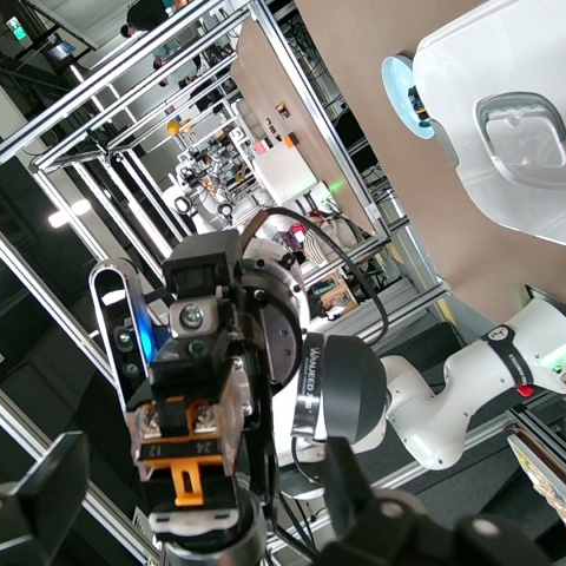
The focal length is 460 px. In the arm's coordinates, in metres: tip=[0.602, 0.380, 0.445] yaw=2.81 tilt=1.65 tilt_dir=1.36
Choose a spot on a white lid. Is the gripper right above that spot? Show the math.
White lid: pixel (519, 142)
Spot straight below the gripper: (208, 450)
Error right in the picture ≈ 0.052 m
Error up in the picture ≈ -0.292 m, after correcting for the viewing angle (in raw pixels, the point is above the landing spot)
Picture right, in the arm's axes = (cos(yaw), sin(yaw)) = (cos(2.81), sin(2.81)) = (-0.946, 0.326)
Picture up, in the arm's axes = (-sin(yaw), cos(yaw)) = (-0.326, -0.946)
Move = error right · picture right + error up · picture up = 0.052 · (-0.946, 0.326) + (-0.292) · (-0.326, -0.946) = (0.046, 0.293) m
Goal = tip + move = (0.602, 0.380) + (0.046, 0.293) = (0.648, 0.673) m
Distance to move = √(0.046² + 0.293²) = 0.297 m
Lined up (within 0.02 m)? 0.297 ≥ 0.02, so no
